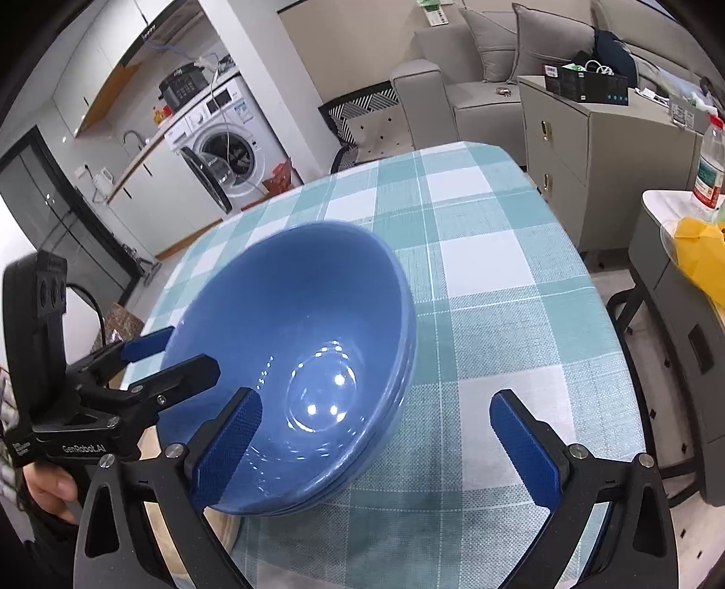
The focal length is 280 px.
Of the spot at (333, 341) and the spot at (425, 432), the one with the larger depth is the spot at (333, 341).
The z-distance from the camera to the spot at (541, 355) is 16 centimetres.
From the viewpoint of this photo, the spot at (248, 178) is 140 centimetres away.
The z-distance from the camera to the spot at (207, 152) is 125 centimetres.
The distance from the camera to the spot at (279, 163) exceeds that to the spot at (436, 362) by 116 centimetres.
